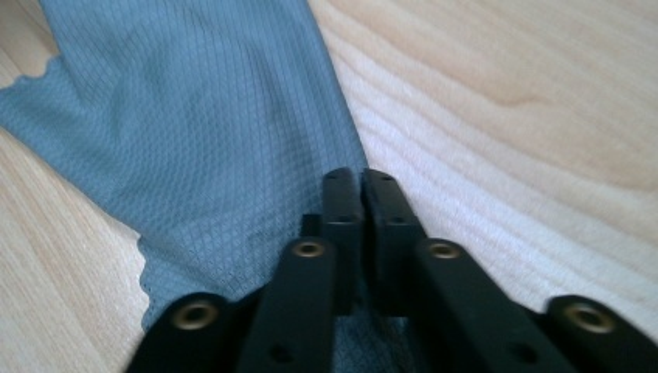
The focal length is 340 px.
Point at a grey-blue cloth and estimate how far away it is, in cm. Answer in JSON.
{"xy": [183, 112], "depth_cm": 11.9}
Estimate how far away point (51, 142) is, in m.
0.12
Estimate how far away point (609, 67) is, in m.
0.13
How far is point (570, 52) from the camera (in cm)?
13.7
